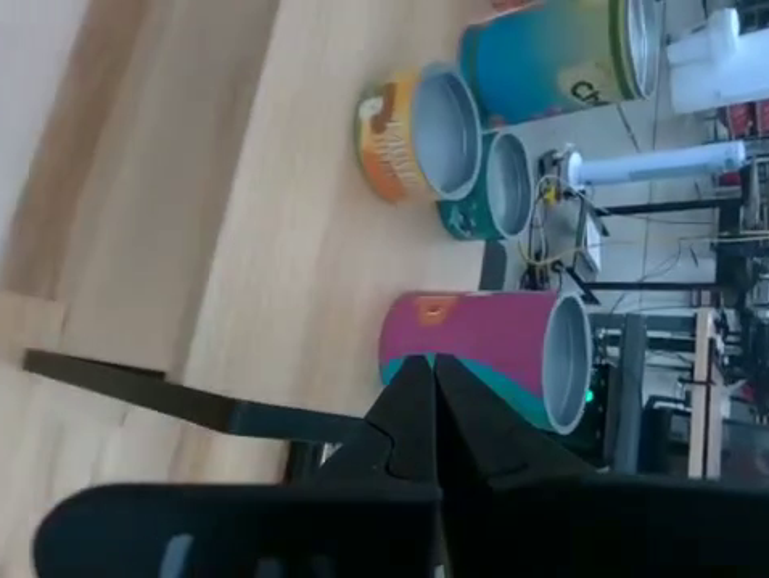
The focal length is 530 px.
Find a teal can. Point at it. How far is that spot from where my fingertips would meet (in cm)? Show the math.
Where the fingertips would meet: pixel (424, 380), depth ~ 10.9 cm
Teal can: pixel (486, 216), depth ~ 28.8 cm
Ahead = object depth - fingertip depth = 28.8 - 10.9 = 17.9 cm
Right of the fingertips ~ 5.2 cm
Down from the fingertips ~ -6.0 cm
Total distance = sqrt(ahead**2 + right**2 + down**2) = sqrt(17.9**2 + 5.2**2 + (-6.0)**2) = 19.6 cm
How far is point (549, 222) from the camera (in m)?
2.701
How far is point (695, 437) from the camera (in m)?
1.709
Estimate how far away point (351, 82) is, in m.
0.232
